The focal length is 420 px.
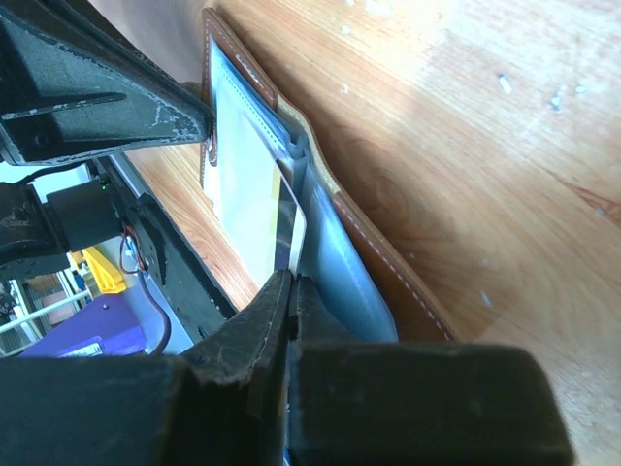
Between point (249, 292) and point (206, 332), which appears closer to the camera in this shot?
point (249, 292)

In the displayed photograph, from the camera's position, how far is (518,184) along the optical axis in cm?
9.1

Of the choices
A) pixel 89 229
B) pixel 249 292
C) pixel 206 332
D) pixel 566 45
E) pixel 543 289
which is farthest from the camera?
pixel 89 229

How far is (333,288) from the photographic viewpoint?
124 millimetres

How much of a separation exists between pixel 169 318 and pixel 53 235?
0.15 meters

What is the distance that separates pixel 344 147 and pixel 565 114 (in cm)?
6.6

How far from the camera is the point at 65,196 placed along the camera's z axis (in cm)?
39.5

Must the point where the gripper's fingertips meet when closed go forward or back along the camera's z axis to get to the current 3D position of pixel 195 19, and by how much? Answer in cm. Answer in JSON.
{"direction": "forward", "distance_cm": 2.9}

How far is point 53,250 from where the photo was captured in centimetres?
37.5

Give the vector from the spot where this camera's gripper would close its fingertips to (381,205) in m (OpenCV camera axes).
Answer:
(0.028, -0.026, -0.020)

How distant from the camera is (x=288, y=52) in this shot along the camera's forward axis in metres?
0.14

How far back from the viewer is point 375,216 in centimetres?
13.3

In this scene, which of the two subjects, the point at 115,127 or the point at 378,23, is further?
the point at 115,127

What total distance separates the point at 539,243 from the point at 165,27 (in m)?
0.20

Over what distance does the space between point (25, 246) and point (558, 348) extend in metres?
0.40

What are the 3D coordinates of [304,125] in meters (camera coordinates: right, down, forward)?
(-0.002, -0.034, 0.134)

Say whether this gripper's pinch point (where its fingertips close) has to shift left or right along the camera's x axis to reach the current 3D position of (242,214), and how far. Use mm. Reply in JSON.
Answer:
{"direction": "left", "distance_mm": 23}

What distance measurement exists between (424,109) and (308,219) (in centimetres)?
4.8

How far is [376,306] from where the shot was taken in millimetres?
111

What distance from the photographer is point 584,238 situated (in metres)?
0.08

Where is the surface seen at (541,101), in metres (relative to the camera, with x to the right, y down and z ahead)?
(0.045, -0.026, 0.081)

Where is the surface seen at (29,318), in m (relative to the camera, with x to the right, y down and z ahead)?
(-2.628, 0.804, 3.860)

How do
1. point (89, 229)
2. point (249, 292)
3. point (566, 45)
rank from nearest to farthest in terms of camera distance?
point (566, 45) → point (249, 292) → point (89, 229)

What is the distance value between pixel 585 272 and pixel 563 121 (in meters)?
0.03

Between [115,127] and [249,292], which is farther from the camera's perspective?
[249,292]

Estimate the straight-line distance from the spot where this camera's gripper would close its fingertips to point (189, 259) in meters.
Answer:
0.22

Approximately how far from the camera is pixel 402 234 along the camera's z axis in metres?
0.13
